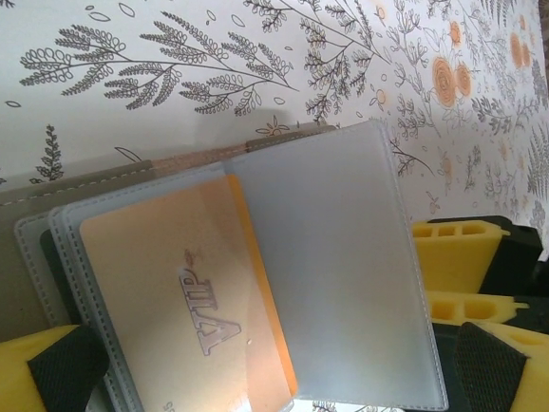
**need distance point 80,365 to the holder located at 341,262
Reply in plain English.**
Best guess: 0.077 meters.

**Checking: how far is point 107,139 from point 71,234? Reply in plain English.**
My estimate is 0.037 meters.

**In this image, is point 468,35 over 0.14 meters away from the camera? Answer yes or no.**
Yes

